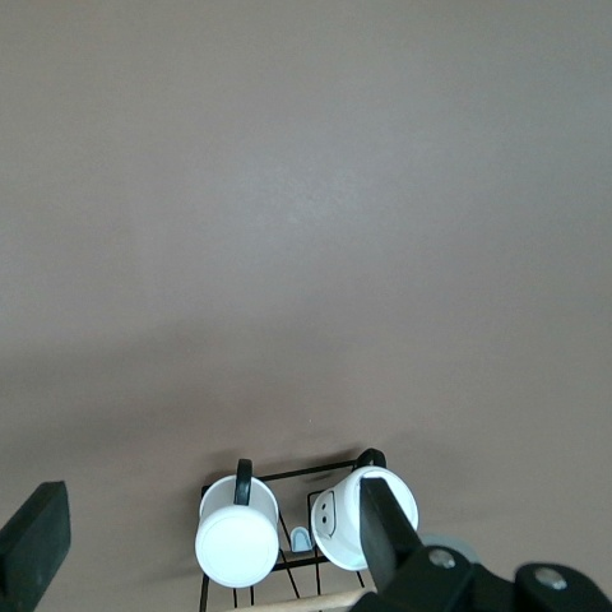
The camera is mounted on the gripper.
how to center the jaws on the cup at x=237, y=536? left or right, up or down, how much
right by 0.3 centimeters / down by 22.0 centimeters

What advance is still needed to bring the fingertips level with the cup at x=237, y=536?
approximately 33.0 centimeters

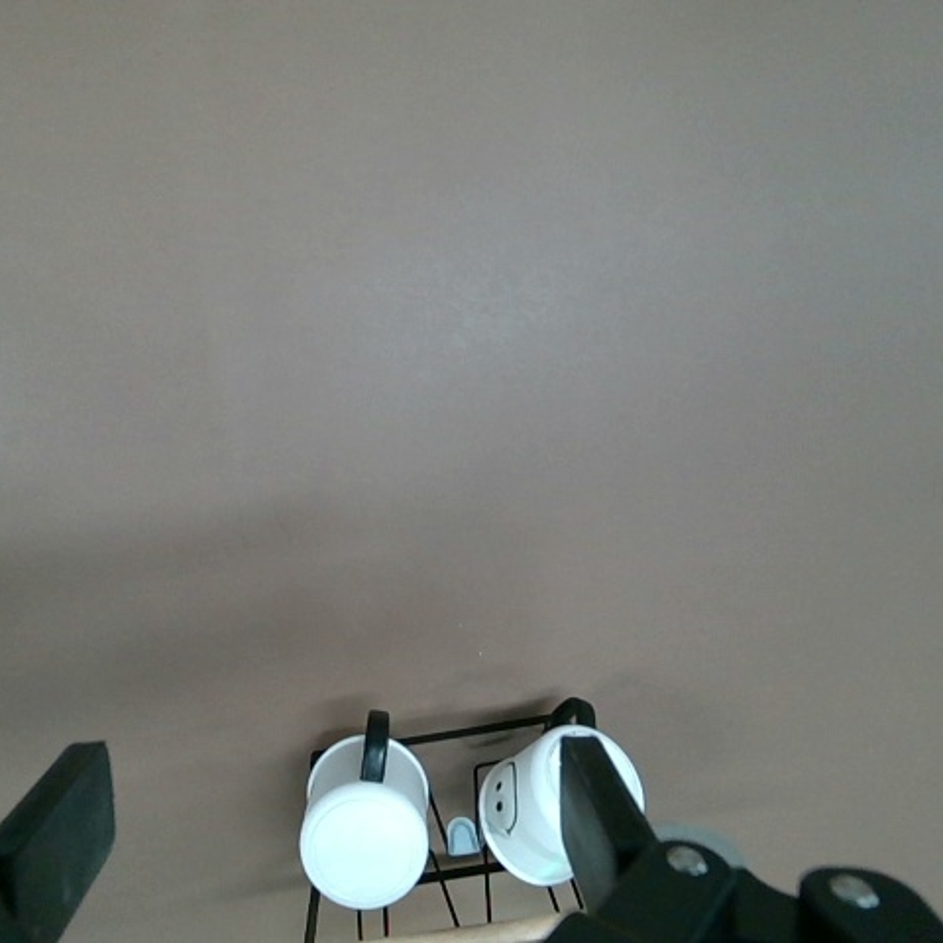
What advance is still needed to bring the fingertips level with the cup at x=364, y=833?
approximately 32.8 centimeters

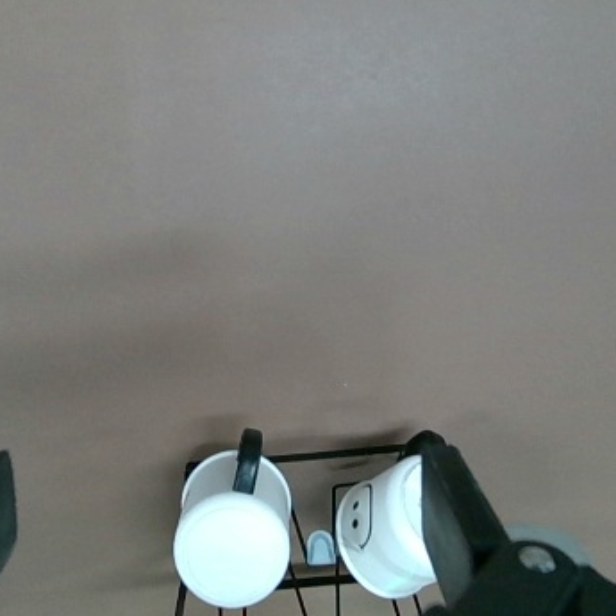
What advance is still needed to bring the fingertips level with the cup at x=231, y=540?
approximately 33.1 centimeters

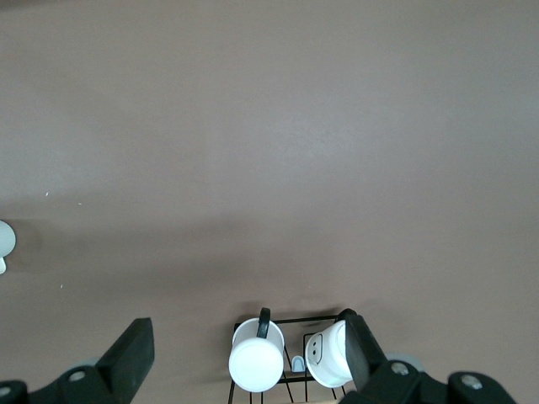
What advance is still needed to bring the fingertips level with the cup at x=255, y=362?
approximately 33.1 centimeters

